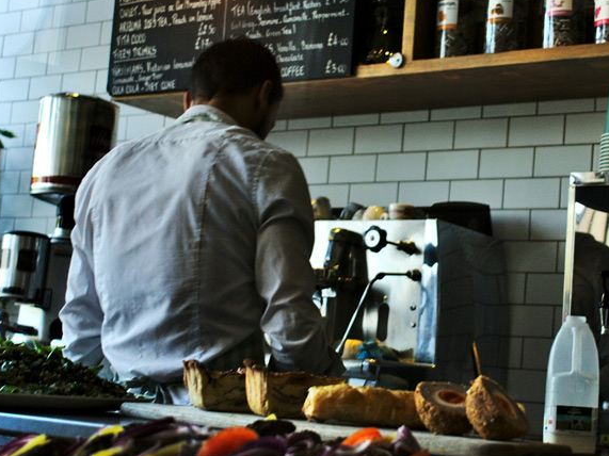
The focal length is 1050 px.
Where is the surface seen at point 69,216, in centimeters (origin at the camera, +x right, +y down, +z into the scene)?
(-96, -5, 446)

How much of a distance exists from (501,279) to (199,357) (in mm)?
1762

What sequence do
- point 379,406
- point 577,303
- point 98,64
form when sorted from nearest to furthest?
point 379,406 → point 577,303 → point 98,64

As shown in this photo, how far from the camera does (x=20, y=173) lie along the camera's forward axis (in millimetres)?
5245

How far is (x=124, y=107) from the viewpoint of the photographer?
4.92 m

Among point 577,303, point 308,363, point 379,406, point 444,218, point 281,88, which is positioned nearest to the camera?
point 379,406

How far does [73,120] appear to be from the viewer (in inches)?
178

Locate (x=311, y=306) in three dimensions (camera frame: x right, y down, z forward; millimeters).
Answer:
(15, 151, 2037)

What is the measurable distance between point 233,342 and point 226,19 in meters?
2.19

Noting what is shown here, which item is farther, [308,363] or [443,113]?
[443,113]

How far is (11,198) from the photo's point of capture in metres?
5.27

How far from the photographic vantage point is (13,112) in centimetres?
532

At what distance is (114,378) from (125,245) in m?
0.31

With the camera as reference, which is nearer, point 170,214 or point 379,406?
point 379,406

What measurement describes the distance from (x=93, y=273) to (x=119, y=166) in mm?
248

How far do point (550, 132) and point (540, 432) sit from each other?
1045 millimetres

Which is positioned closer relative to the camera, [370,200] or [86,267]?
[86,267]

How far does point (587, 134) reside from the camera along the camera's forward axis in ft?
11.7

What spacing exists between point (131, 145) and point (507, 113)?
1.82 metres

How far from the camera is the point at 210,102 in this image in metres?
2.44

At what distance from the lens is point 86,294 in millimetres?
2333

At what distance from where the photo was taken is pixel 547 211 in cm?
361

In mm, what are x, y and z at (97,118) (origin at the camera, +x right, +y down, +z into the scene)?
(-872, -464, 4567)
